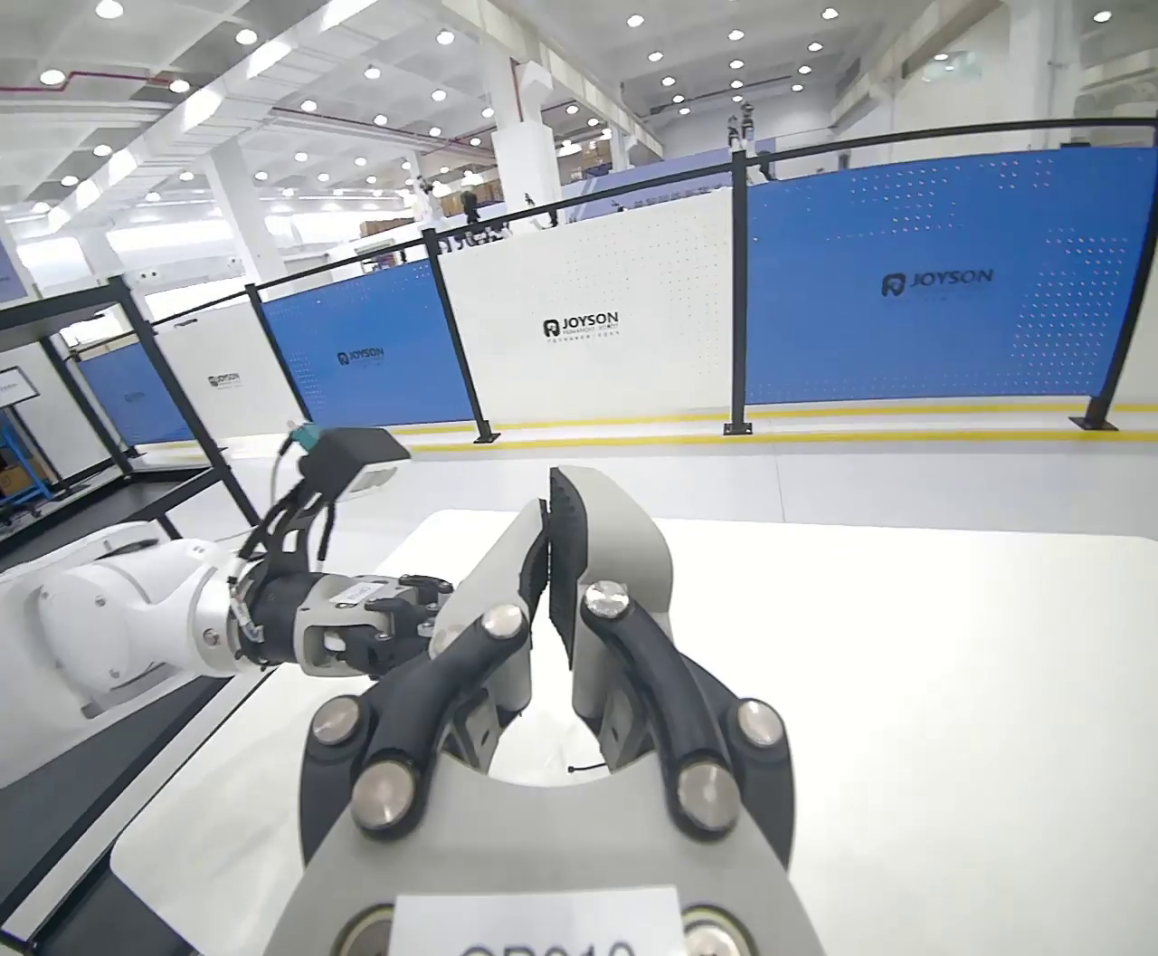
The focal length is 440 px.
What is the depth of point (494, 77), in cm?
373.2
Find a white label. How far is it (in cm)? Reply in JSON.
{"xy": [541, 919], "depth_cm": 4.8}
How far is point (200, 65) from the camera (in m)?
2.916
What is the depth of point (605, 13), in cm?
372.9
